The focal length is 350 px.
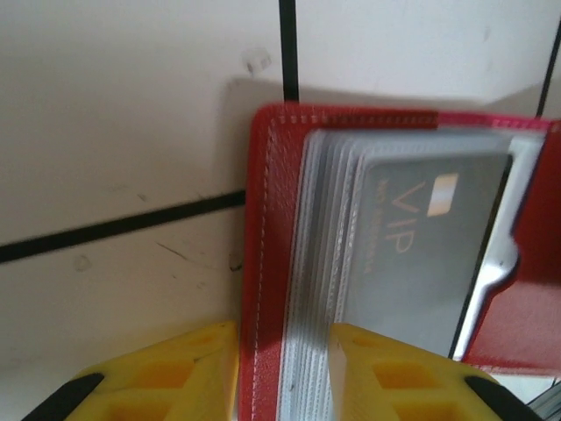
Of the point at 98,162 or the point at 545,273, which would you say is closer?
the point at 98,162

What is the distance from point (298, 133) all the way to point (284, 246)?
27 millimetres

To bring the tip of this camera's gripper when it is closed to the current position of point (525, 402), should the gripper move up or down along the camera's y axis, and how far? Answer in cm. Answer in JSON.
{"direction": "down", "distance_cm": 9.5}

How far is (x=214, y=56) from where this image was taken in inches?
2.75

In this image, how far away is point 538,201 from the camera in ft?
0.37

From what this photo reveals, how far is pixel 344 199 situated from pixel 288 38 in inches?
1.49

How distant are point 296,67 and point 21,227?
2.58 inches

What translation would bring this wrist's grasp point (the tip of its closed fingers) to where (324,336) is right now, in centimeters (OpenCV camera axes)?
(1.1, -0.1, 0.0)

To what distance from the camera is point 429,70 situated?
0.10 metres

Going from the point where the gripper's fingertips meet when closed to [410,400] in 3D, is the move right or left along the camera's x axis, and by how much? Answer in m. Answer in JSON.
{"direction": "right", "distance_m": 0.020}

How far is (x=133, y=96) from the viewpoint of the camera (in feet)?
0.22

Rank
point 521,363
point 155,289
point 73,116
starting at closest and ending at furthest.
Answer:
point 73,116 < point 155,289 < point 521,363

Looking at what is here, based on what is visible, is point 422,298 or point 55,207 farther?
point 422,298

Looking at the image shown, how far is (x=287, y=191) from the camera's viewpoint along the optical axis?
3.17 inches

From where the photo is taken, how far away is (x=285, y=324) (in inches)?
3.66

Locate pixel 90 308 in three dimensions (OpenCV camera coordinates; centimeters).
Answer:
(-4.3, 2.2, 7.8)

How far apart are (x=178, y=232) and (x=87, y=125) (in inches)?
1.15

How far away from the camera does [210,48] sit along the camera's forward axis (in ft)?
0.23

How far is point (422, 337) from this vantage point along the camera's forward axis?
0.11m

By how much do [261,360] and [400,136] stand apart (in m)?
0.07

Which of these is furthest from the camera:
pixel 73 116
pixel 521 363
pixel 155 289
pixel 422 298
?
pixel 521 363

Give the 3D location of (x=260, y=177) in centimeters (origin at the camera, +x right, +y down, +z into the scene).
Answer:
(-0.4, -0.8, 7.8)

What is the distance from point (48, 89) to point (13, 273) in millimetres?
37

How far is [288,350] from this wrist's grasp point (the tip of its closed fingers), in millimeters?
5

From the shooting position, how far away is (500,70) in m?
0.11

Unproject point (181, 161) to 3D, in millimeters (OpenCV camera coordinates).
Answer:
(-21, -11, 75)

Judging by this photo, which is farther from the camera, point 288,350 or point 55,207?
point 288,350
